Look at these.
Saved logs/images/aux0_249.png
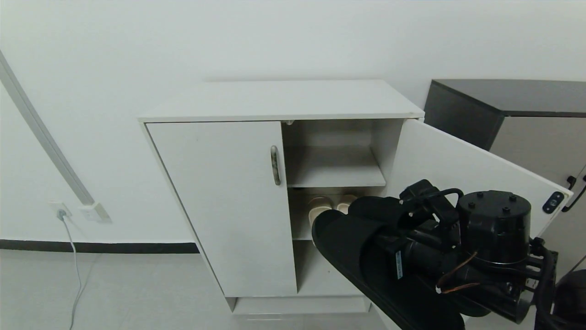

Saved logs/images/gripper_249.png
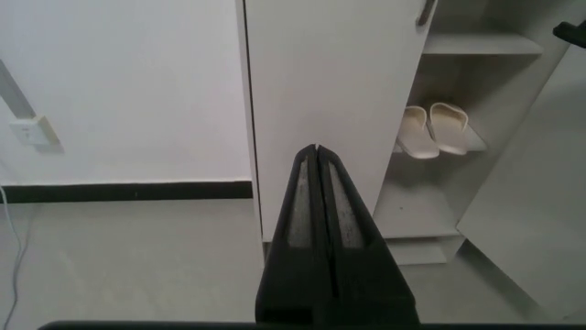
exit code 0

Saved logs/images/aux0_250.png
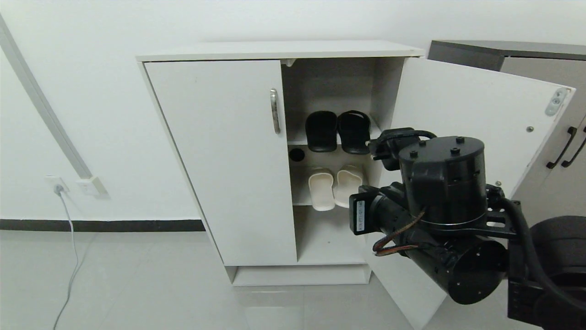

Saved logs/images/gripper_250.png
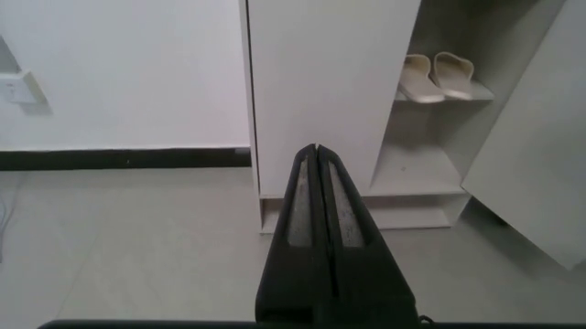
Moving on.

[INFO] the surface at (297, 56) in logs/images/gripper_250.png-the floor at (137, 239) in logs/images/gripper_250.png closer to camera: the surface at (297, 56) in logs/images/gripper_250.png
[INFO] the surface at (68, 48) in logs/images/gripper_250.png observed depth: 61.7 cm
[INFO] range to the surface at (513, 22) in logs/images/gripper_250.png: 49.8 cm
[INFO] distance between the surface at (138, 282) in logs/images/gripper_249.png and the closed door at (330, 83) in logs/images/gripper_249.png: 62.3 cm
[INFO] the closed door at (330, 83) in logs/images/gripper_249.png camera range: 39.1 cm
